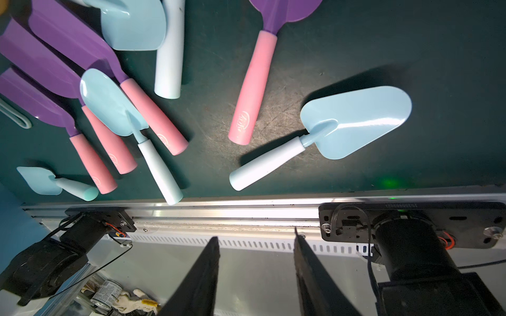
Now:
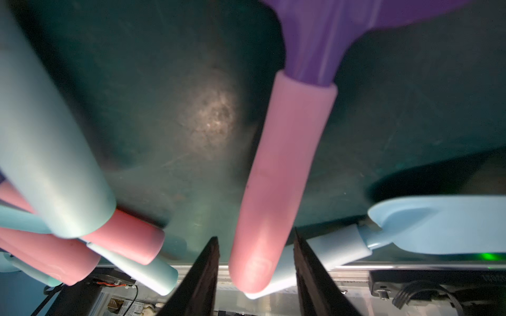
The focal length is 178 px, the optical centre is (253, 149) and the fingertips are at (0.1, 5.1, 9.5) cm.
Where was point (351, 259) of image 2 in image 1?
[293, 153]
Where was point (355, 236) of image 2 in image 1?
[296, 139]
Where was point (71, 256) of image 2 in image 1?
[123, 152]
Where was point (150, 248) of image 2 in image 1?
[180, 144]
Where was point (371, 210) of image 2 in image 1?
[301, 112]
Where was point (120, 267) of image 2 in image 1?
[150, 164]
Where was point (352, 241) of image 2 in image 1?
[294, 142]
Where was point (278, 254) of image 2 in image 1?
[253, 121]
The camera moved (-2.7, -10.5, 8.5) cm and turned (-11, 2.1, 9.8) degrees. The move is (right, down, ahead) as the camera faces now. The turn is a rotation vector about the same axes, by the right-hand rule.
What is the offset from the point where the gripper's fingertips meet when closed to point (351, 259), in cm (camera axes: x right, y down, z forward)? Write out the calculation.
Match in image 1: (293, 153)
Lens distortion: small
Corrected for the turn = (293, 153) rotated by (11, -2.1, -9.8) degrees = (284, 112)
Disparity in y = 112 - 259 = -147 px
Pixels from centre = 112 - 149 = -37 px
Depth = (focal length * move down - pixels from centre * move ahead) / disparity = (178 * (-10.5) - (-37) * 8.5) / (-147) = (-1869 - (-314.5)) / (-147) = -1554.5 / (-147) = 10.6 cm
Right of the camera ≈ 5.9 cm
Down from the camera ≈ 6.1 cm
From the fingertips = (right, down, depth) - fingertips = (5.9, 6.1, 10.6) - (0.1, 5.1, 9.5) = (5.8, 1.0, 1.1) cm
Between the fingers? no
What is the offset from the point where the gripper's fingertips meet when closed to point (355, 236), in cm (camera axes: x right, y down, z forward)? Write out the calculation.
Match in image 1: (296, 139)
Lens distortion: small
Corrected for the turn = (296, 139) rotated by (11, -2.1, -9.8) degrees = (285, 97)
Disparity in y = 97 - 236 = -139 px
Pixels from centre = 97 - 149 = -52 px
Depth = (focal length * move down - pixels from centre * move ahead) / disparity = (178 * (-10.5) - (-52) * 8.5) / (-139) = (-1869 - (-442)) / (-139) = -1427 / (-139) = 10.3 cm
Right of the camera ≈ 6.0 cm
Down from the camera ≈ 4.7 cm
From the fingertips = (right, down, depth) - fingertips = (6.0, 4.7, 10.3) - (0.1, 5.1, 9.5) = (5.9, -0.4, 0.8) cm
Between the fingers? no
